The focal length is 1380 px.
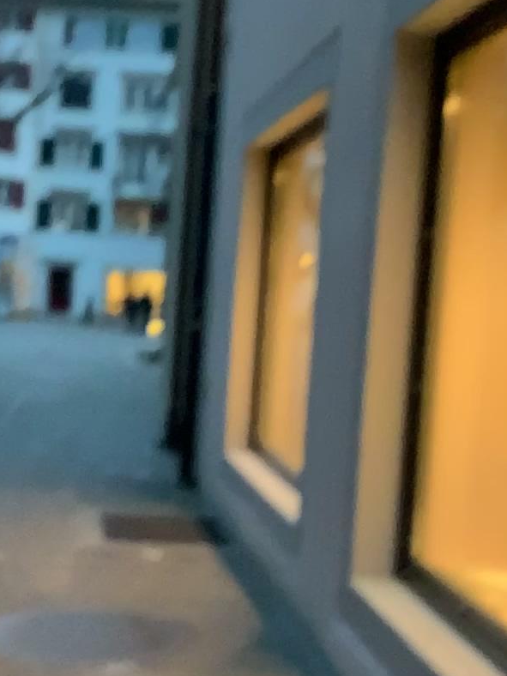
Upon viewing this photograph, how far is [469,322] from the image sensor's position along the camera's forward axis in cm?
435

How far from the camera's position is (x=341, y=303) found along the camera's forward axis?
14.9ft

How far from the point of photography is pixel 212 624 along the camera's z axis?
4769 millimetres

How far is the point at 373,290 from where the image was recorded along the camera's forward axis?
4.35 m

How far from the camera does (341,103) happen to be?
4679 mm

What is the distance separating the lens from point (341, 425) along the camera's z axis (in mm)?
4458

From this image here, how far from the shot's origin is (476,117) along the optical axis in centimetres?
433

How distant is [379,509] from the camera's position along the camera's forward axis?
4.35 metres
